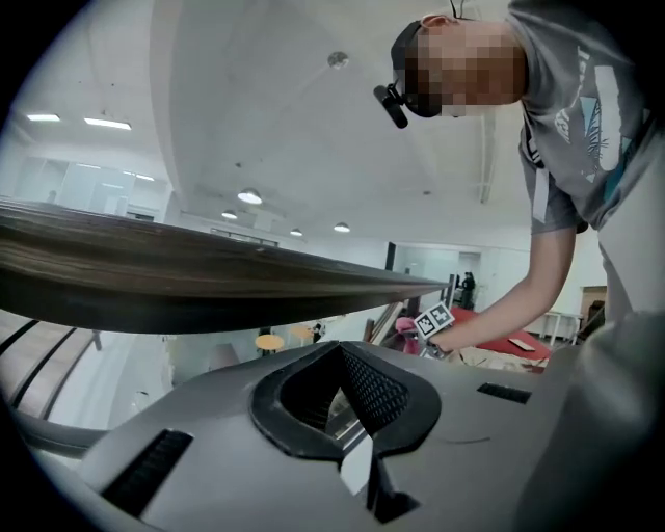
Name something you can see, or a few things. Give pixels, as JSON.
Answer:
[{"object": "handrail", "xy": [155, 282]}]

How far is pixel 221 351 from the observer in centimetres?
387.4

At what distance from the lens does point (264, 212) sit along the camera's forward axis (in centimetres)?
612.4
